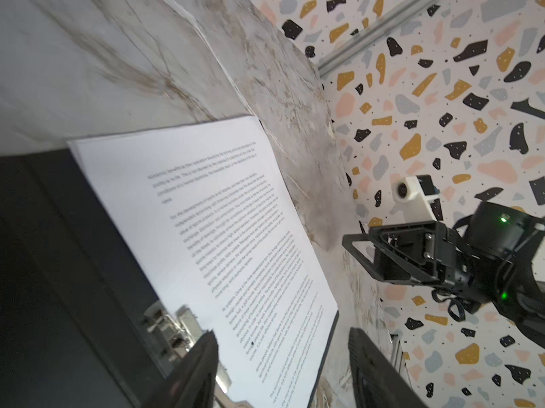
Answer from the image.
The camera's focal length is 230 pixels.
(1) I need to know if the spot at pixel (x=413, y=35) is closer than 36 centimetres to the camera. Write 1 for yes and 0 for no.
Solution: 0
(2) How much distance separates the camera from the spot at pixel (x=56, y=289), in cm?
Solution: Around 12.0 centimetres
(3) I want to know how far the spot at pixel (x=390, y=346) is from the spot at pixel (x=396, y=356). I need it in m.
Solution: Around 0.042 metres
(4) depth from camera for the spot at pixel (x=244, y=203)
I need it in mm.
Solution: Around 249 millimetres
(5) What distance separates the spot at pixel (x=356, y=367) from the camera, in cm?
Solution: Around 8.0 centimetres
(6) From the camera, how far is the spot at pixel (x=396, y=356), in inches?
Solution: Around 21.6 inches
